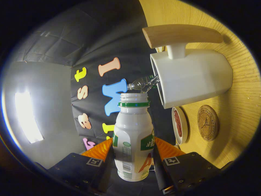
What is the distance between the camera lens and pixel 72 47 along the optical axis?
34.55 inches

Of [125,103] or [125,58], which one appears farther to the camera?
[125,58]

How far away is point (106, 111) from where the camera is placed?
2.979ft

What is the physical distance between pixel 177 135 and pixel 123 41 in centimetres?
99.8

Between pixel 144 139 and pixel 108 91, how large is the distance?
0.856m

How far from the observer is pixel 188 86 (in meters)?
0.060

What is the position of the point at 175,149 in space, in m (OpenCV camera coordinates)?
(0.056, 0.073, 0.083)

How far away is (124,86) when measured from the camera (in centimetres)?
83.4

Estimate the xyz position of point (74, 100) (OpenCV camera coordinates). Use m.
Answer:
(-0.860, 0.036, 1.166)

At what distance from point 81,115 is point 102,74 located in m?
0.712

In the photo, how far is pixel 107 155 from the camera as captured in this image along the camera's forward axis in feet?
0.265

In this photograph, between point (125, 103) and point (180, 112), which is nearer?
point (125, 103)

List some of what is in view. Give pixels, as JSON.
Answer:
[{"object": "wooden table", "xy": [241, 114]}, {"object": "bright panel", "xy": [27, 116]}, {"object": "cup", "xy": [194, 76]}]

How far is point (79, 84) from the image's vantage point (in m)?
1.105

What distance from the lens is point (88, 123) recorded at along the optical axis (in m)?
1.030

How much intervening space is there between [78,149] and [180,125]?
1.870 metres

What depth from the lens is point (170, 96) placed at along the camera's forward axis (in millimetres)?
68

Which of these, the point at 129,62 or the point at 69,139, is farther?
the point at 69,139
